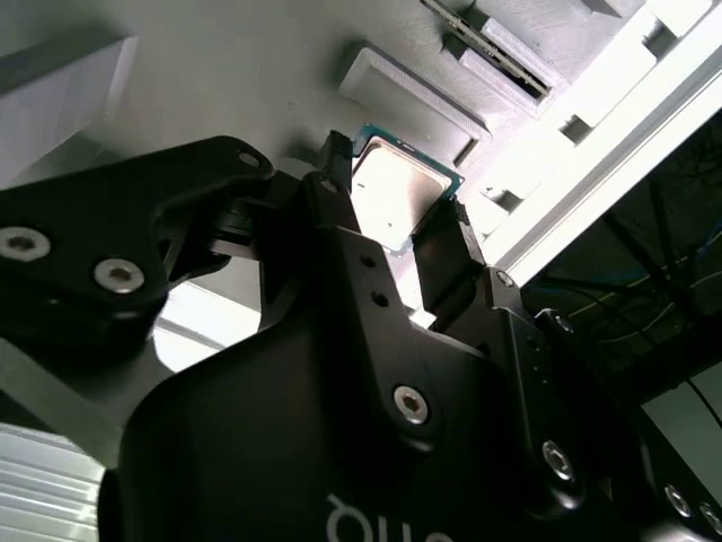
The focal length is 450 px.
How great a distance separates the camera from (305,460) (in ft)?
0.201

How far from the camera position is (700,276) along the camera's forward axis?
1302 mm

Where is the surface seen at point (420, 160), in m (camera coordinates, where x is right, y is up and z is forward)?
(0.020, 0.035, 0.146)

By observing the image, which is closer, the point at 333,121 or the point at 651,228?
the point at 333,121

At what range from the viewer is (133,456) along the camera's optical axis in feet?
0.182

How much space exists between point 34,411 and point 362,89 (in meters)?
0.134

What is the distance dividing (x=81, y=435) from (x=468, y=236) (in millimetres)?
115

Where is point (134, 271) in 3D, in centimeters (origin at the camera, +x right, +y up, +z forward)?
(-3.4, 0.0, 6.8)

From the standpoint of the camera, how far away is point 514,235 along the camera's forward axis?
21.6cm

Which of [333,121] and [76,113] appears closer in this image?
[76,113]

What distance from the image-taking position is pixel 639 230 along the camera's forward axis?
3.862ft

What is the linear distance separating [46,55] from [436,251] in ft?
0.416

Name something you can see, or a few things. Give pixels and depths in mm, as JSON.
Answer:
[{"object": "cpu", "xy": [397, 192], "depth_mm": 152}, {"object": "grey fixture tray", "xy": [406, 95], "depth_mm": 159}]

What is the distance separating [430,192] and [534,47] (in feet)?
0.212

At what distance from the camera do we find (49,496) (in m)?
0.364

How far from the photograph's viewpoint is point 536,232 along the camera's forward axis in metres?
0.215

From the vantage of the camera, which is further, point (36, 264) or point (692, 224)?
point (692, 224)

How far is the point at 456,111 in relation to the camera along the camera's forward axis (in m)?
0.162
